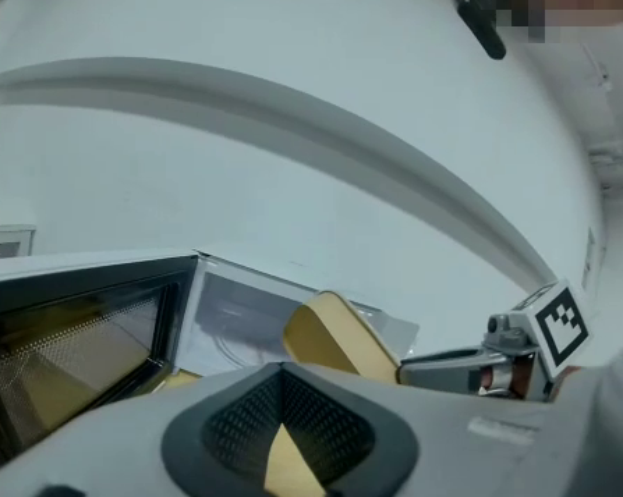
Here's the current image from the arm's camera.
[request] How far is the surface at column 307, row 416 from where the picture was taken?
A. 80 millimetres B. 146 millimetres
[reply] A. 80 millimetres
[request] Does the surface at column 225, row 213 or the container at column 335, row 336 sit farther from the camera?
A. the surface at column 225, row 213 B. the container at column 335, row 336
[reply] A. the surface at column 225, row 213
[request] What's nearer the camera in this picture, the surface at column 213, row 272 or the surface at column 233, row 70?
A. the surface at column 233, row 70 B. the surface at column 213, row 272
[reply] B. the surface at column 213, row 272
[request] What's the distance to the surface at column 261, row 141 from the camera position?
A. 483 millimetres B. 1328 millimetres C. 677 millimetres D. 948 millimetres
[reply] C. 677 millimetres
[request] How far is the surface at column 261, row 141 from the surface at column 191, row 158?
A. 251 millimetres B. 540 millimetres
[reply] A. 251 millimetres
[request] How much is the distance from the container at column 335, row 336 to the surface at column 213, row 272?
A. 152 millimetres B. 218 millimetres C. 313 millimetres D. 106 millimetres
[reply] B. 218 millimetres
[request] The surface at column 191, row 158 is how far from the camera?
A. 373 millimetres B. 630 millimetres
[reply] B. 630 millimetres
